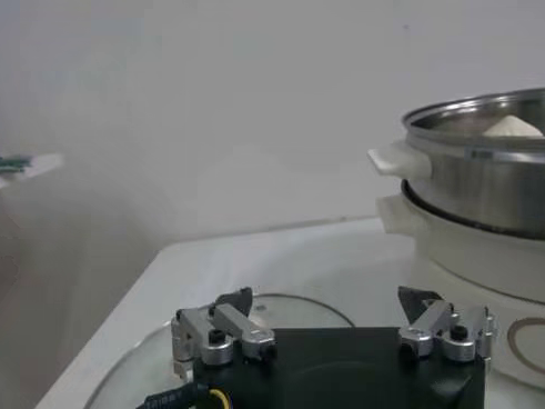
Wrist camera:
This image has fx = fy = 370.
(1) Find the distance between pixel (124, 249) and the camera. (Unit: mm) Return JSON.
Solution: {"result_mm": 755}
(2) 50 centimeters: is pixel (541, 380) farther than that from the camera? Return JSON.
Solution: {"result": false}
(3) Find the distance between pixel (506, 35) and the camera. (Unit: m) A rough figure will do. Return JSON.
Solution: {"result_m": 0.57}
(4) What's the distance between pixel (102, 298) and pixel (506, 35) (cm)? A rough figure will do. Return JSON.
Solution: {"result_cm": 91}
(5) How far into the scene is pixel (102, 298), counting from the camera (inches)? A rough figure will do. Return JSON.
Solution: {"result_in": 31}
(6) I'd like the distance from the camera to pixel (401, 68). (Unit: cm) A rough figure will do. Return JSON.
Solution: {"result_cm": 60}
